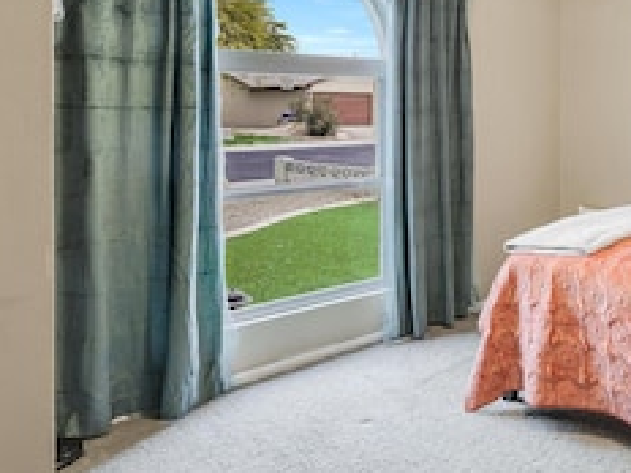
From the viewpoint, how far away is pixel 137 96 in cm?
301

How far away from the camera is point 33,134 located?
3.57 feet

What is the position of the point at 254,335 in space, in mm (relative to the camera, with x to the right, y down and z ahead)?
(-215, 429, 3555)

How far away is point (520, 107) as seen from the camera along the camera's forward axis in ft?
13.4

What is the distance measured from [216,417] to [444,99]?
1.87 m

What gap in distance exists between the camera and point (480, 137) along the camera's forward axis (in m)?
3.96

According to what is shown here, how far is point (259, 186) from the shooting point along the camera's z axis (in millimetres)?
3476

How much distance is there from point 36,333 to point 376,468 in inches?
66.8

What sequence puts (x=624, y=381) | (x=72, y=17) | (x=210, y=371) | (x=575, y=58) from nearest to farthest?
(x=624, y=381), (x=72, y=17), (x=210, y=371), (x=575, y=58)

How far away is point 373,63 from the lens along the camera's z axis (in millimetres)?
3634

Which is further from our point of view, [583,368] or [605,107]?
[605,107]

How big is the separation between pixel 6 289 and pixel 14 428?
0.60ft

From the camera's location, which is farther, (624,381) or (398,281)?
(398,281)

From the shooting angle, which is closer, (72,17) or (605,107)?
(72,17)

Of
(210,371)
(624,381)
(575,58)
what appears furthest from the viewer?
(575,58)

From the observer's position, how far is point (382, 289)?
12.8ft

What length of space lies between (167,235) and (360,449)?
118cm

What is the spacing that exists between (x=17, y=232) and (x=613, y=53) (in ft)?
12.1

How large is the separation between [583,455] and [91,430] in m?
1.85

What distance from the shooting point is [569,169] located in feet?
14.0

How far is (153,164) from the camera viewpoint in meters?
3.10

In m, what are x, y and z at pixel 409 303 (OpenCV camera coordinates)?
(0.54, 0.35, 3.81)

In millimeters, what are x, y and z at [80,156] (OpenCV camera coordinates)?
(-819, -341, 2951)
